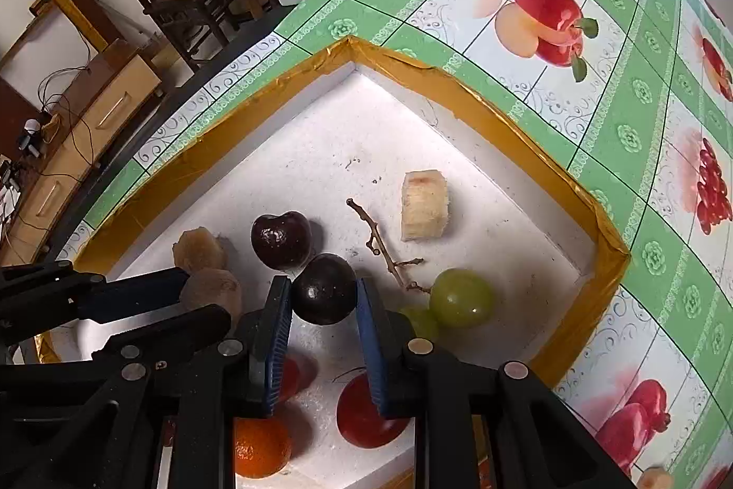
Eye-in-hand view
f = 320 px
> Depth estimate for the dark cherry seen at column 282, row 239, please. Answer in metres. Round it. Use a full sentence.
The estimated depth of the dark cherry seen at column 282, row 239 from the camera is 0.14 m.
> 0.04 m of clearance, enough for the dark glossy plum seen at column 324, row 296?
Yep
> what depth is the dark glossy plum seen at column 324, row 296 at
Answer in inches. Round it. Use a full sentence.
Measured from the camera, the dark glossy plum seen at column 324, row 296 is 4 in away.
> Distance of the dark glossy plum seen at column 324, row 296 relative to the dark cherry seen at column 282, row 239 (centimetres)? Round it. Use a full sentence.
The estimated distance from the dark glossy plum seen at column 324, row 296 to the dark cherry seen at column 282, row 239 is 4 cm.
